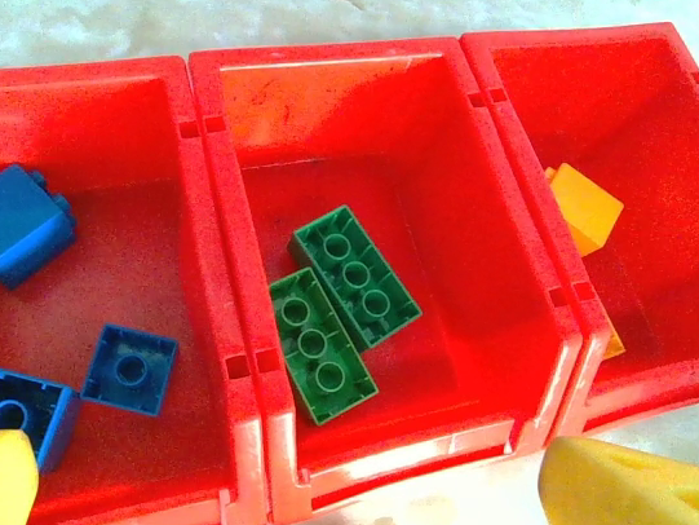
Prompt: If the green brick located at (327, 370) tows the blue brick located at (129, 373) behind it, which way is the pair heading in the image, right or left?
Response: Right

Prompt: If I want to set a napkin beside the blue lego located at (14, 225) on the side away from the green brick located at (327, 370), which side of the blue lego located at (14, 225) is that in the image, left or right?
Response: Left

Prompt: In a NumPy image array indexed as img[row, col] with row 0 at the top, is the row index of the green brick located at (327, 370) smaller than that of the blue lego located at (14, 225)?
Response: No

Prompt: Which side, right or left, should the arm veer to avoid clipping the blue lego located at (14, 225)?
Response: Right

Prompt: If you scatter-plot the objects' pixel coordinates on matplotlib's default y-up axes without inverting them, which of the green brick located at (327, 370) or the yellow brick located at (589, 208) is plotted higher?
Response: The green brick

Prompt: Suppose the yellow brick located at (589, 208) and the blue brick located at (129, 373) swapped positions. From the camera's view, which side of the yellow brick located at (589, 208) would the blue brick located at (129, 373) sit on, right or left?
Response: Right

